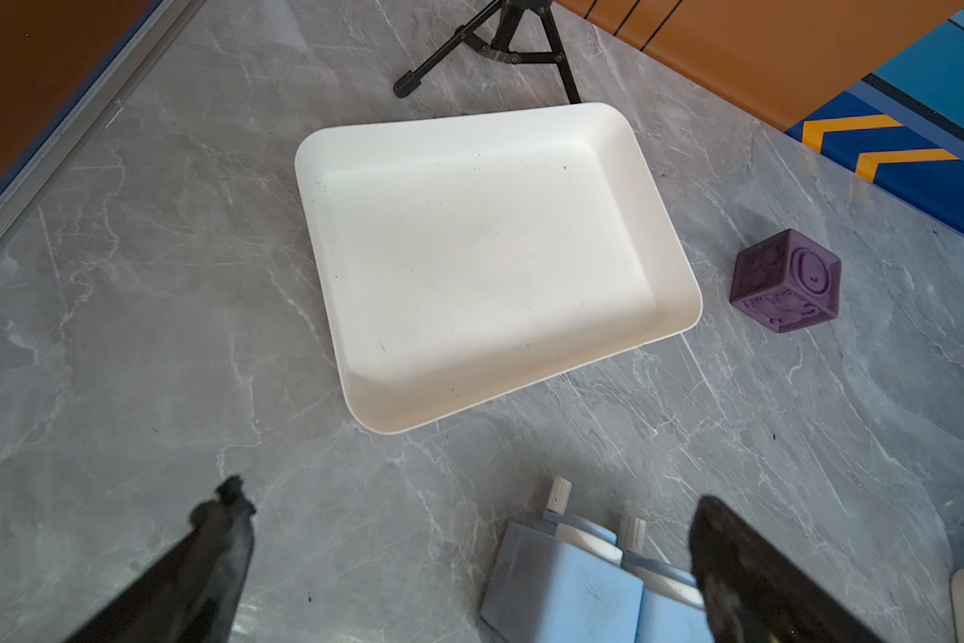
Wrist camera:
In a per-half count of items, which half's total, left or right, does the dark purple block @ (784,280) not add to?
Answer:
left
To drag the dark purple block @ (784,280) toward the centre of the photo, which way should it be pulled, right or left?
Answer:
left
